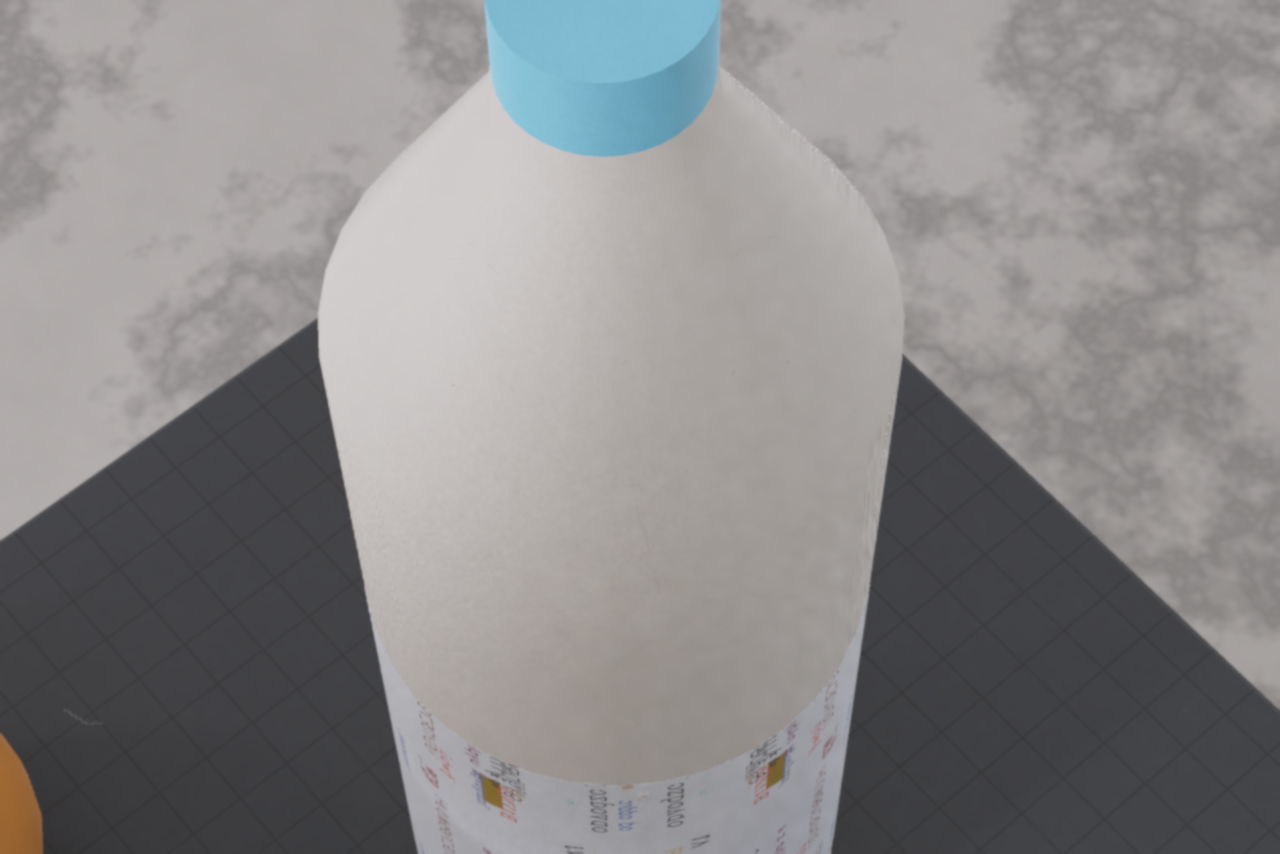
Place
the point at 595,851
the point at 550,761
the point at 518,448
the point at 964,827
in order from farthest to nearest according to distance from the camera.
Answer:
the point at 964,827
the point at 595,851
the point at 550,761
the point at 518,448

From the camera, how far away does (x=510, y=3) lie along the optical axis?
36.1 cm

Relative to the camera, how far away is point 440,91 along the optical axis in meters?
1.70

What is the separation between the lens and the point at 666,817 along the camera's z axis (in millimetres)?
491

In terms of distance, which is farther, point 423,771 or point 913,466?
point 913,466

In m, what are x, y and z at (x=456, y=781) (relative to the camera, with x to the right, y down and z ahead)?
(-0.032, 0.062, 0.502)

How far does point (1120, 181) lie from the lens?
1.66 metres

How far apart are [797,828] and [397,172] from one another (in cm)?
17.2

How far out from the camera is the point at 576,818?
19.32 inches

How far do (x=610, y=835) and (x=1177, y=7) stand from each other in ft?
4.31

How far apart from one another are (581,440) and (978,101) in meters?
1.33

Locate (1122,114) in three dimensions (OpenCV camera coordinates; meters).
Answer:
(0.284, -0.184, 1.688)

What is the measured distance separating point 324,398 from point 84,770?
108 mm

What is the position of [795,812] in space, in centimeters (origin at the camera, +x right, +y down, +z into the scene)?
(2.8, 7.0, 52.4)

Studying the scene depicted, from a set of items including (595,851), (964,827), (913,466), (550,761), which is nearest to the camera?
(550,761)

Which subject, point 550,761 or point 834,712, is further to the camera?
point 834,712

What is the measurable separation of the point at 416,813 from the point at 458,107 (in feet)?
0.64

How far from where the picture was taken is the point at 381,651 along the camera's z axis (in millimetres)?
496

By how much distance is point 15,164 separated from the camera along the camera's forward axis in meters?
1.67

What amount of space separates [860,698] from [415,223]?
0.918ft

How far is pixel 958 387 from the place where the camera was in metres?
1.60

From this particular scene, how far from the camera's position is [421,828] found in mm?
556
